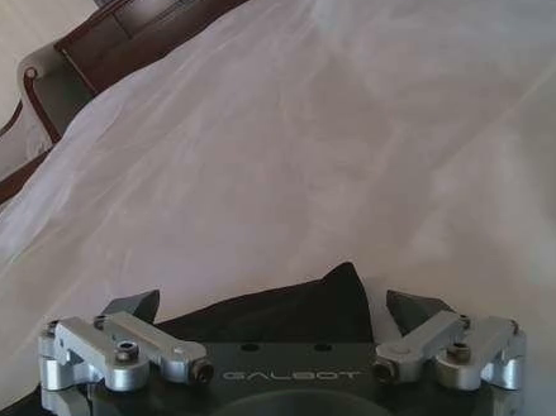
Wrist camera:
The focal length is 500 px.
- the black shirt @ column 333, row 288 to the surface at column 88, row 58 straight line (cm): 291.4
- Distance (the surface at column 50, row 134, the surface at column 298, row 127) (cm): 266.9
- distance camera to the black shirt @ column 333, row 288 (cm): 23.2
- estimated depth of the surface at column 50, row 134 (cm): 270.4
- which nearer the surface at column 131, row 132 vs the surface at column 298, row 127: surface at column 298, row 127
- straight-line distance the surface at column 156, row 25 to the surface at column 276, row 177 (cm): 264.9
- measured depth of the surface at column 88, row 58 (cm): 276.7
